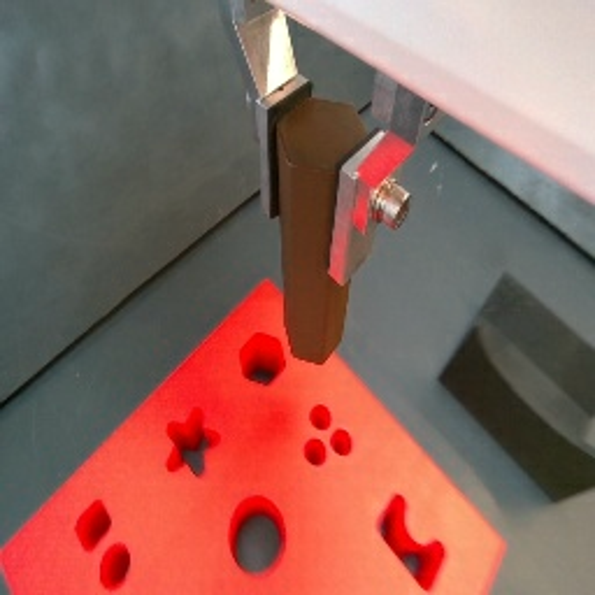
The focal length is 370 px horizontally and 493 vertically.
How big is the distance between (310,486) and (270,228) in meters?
0.226

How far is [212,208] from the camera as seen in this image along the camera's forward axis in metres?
0.392

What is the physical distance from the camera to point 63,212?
31.4cm

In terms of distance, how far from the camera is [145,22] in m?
0.337

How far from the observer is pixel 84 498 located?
0.769 ft

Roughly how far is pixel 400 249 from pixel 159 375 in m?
0.271

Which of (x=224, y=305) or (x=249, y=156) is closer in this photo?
(x=224, y=305)

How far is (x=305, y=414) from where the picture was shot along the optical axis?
26.8cm

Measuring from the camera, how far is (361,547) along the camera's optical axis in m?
0.233

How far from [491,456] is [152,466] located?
0.912 feet

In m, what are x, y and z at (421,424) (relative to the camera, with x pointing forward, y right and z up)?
(0.323, 0.117, -0.083)

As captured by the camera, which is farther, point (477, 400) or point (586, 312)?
point (586, 312)

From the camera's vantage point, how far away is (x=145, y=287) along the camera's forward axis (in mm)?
364

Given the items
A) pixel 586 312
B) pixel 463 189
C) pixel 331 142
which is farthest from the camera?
pixel 463 189

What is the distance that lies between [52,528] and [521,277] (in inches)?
18.16

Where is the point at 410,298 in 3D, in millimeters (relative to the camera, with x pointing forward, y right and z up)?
(380, 125, 1)

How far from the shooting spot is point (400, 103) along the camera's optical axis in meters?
0.100

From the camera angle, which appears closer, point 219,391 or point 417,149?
point 219,391

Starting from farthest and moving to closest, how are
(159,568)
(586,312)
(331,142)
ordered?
(586,312) → (159,568) → (331,142)

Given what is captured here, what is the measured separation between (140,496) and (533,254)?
0.442 metres

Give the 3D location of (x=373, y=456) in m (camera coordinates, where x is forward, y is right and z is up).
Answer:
(0.258, 0.059, -0.084)

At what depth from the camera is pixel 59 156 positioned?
30.8 cm

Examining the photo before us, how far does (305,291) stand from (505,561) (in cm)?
25.3
